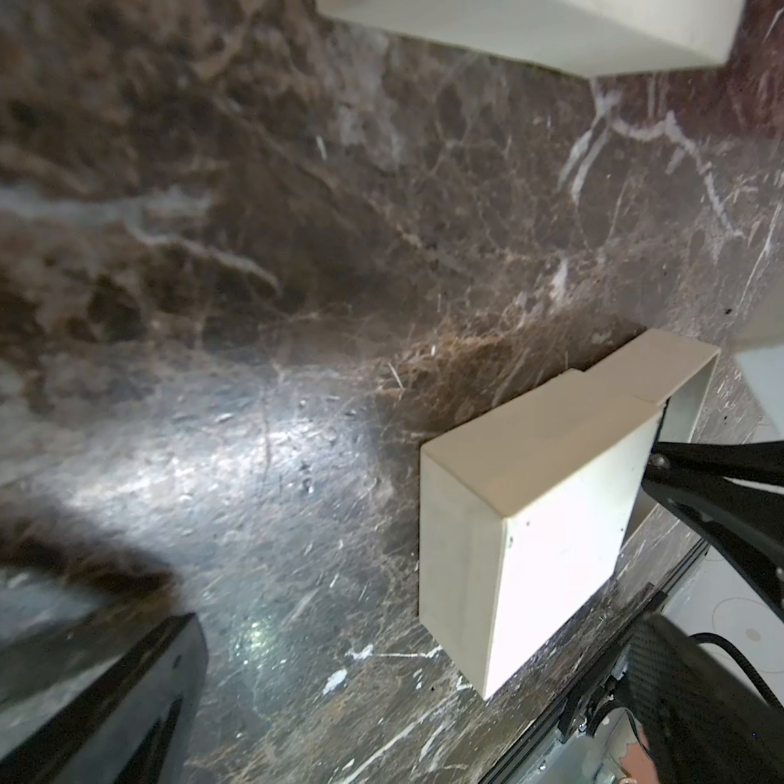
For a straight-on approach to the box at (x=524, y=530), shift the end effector 3.0 cm to the right and 0.4 cm up.
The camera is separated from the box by 11.7 cm.
